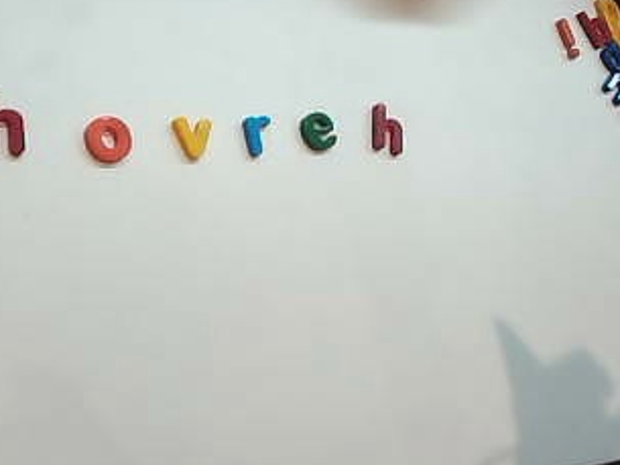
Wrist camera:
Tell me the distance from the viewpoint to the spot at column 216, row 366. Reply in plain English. I'd say 479 mm.
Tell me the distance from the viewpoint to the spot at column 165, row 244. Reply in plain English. I'd say 481 mm.
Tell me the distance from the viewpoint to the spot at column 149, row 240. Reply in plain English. I'd say 477 mm.
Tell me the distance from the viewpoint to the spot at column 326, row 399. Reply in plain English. I'd say 511 mm.
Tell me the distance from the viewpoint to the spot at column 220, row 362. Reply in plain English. I'd say 481 mm.
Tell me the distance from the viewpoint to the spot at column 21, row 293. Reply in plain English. I'd say 433 mm.
